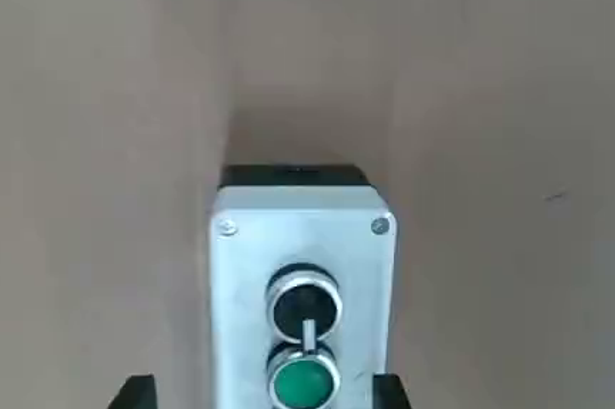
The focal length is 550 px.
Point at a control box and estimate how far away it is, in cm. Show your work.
Pixel: (301, 237)
Opposite edges: (213, 351), (385, 351)
Size in pixels = 385 - 213 = 172 px
Real size ≈ 6.9 cm
Distance = focal length · real size / size in pixels = 550 · 6.9 / 172 = 22.1 cm
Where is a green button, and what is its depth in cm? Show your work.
Pixel: (304, 384)
Opposite edges: (274, 384), (333, 384)
Size in pixels = 333 - 274 = 59 px
Real size ≈ 2.3 cm
Distance = focal length · real size / size in pixels = 550 · 2.3 / 59 = 21.4 cm
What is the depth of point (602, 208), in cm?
28.9
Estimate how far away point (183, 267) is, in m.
0.279
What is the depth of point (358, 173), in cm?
26.5
